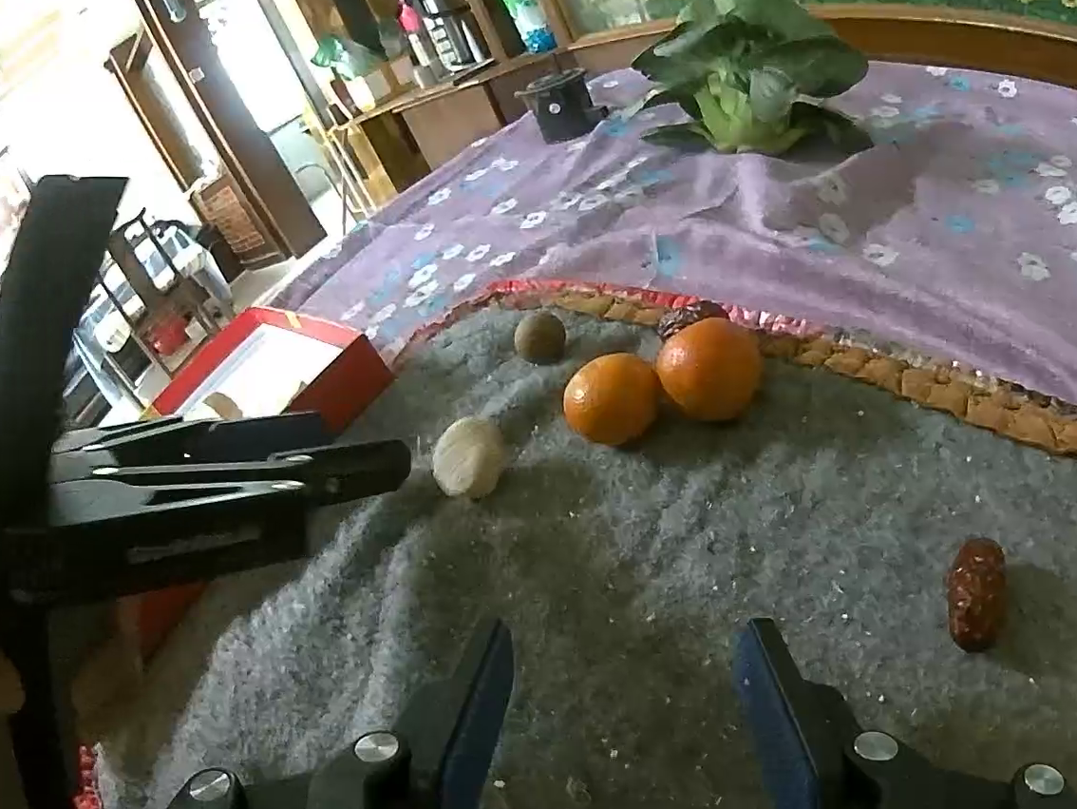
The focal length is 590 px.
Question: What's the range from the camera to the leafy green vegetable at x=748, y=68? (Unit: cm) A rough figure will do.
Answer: 28

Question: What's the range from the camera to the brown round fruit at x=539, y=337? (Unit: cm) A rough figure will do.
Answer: 23

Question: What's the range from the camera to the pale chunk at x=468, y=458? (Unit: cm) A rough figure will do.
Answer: 20

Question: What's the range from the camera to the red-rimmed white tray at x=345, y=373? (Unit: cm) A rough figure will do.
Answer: 26

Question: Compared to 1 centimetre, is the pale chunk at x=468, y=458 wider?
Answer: Yes

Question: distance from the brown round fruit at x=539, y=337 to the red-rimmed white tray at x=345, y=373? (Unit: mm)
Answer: 104

